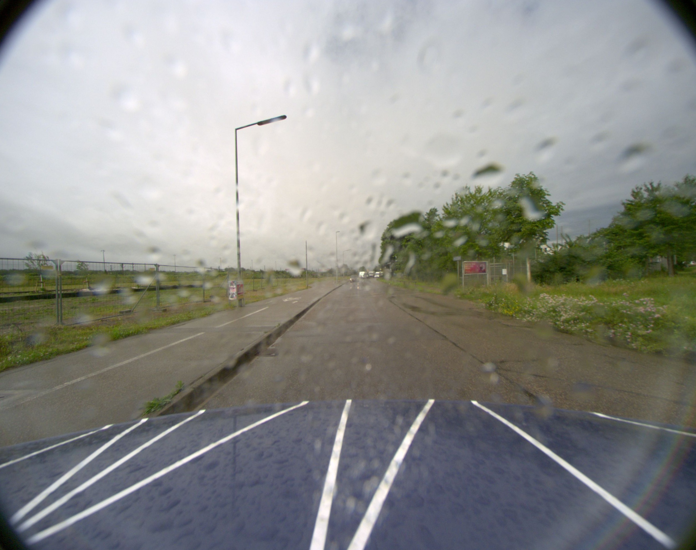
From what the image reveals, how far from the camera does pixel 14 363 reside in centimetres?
438

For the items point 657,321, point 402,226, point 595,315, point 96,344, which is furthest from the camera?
point 402,226

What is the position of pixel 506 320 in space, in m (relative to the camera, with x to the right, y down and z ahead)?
(5.48, 1.49, 8.52)

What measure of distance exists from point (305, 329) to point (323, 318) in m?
1.82

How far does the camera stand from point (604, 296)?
10836mm

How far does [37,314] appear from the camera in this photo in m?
12.3

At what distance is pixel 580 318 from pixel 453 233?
62.6 feet

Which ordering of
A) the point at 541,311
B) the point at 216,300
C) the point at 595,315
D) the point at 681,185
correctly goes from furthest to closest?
the point at 681,185 > the point at 216,300 > the point at 541,311 > the point at 595,315

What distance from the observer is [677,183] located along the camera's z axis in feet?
70.5

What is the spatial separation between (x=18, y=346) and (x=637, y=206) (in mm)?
39113

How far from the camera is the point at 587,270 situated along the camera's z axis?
1396 cm

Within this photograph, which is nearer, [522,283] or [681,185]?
[522,283]

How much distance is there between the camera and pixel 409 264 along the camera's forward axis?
49.5 meters

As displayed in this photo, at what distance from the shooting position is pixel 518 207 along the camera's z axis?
13274 millimetres

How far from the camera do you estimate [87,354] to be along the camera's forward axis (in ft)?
16.5

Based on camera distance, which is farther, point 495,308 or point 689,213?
point 689,213

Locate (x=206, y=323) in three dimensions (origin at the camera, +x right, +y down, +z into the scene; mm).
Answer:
(-4855, 1551, 8308)

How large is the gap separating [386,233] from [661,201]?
3861 centimetres

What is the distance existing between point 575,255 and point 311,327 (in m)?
16.1

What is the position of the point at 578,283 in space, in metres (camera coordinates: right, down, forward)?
(13.27, 0.34, 14.12)

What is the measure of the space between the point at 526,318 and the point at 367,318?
510 centimetres

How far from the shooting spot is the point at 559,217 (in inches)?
529

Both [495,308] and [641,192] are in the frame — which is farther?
[641,192]
